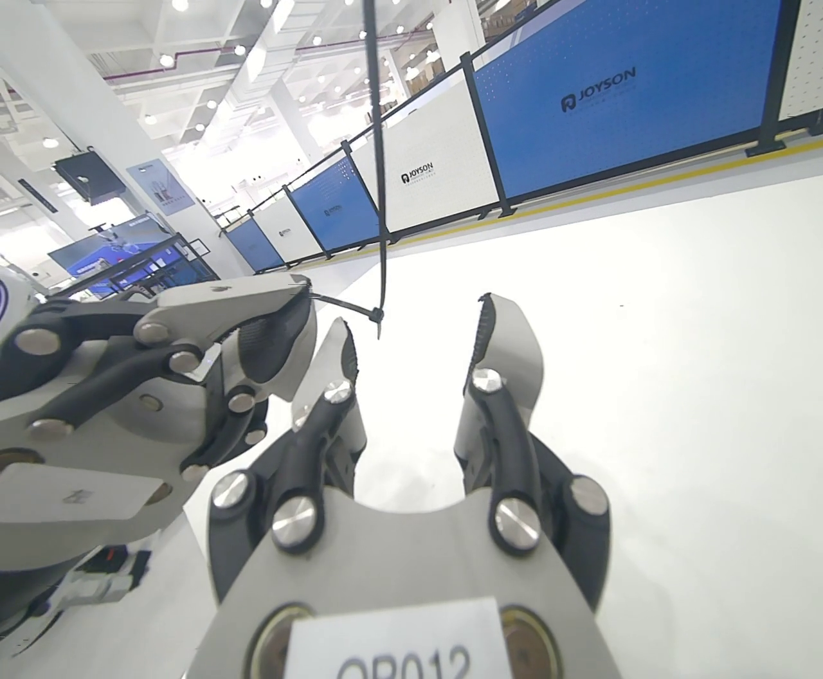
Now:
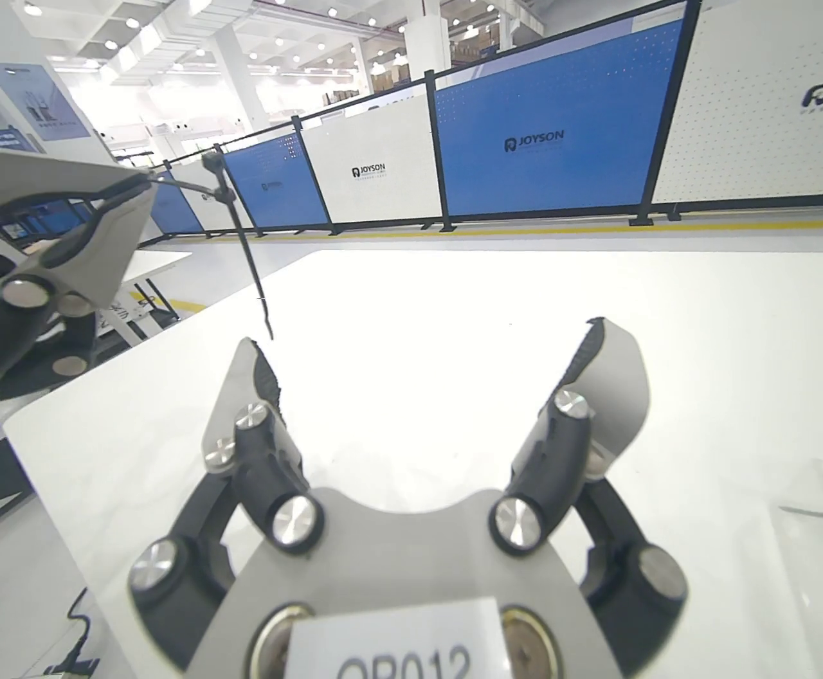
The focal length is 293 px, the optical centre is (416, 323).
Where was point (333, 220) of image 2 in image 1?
[390, 229]
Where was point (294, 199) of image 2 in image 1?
[353, 217]
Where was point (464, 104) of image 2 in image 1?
[508, 76]
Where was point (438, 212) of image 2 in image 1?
[494, 197]
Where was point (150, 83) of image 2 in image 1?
[230, 149]
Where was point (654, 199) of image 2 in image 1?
[783, 114]
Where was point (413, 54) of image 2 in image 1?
[445, 45]
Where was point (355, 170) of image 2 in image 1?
[404, 176]
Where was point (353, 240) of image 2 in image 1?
[411, 244]
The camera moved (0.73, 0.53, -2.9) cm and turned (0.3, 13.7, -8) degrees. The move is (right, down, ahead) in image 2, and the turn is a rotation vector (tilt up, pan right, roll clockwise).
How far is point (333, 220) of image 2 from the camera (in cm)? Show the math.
Match in image 1: (390, 229)
Lens distortion: small
Corrected for the turn = (390, 229) rotated by (-0.3, -13.7, 8) degrees = (331, 219)
Disparity in x = 331 - 333 = -2 px, too small to triangulate
Depth by eye: about 304.1 cm
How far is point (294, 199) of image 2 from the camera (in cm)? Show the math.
Match in image 1: (353, 217)
Lens distortion: small
Corrected for the turn = (353, 217) rotated by (-0.3, -13.7, 8) degrees = (292, 197)
Disparity in x = 292 - 294 = -2 px, too small to triangulate
Depth by eye: about 306.4 cm
